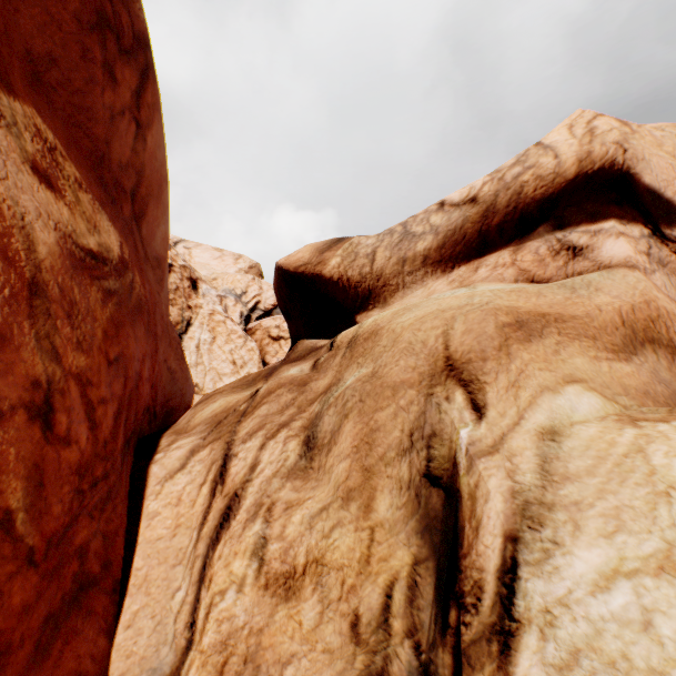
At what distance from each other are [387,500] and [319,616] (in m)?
1.22

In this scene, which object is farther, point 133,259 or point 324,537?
point 133,259

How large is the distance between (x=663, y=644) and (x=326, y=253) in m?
5.69

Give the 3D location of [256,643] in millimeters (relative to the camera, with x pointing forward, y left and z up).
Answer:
(3415, 770, -2891)

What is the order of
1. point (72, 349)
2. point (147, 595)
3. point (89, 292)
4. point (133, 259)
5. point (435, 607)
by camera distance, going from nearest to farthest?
point (435, 607)
point (72, 349)
point (89, 292)
point (147, 595)
point (133, 259)

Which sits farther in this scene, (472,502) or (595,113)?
(595,113)

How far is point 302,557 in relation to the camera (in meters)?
3.51

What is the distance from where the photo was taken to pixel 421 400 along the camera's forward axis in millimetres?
3677

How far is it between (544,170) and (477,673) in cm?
597

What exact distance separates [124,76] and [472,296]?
596 centimetres

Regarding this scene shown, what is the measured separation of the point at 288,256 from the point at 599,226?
202 inches

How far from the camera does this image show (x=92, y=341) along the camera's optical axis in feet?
11.9

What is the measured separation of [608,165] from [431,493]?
5188 mm

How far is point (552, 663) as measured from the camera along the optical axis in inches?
74.3

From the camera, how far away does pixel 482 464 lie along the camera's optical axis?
3000mm

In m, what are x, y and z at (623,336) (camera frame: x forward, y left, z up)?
(4.13, -3.30, 0.02)

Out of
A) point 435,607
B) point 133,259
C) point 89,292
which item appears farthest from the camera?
point 133,259

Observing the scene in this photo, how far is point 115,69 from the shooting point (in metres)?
4.92

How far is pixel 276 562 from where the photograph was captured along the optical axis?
11.7ft

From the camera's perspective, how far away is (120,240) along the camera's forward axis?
481 cm

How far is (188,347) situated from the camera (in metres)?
29.7

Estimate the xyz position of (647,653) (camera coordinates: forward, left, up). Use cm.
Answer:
(180, -154, -157)
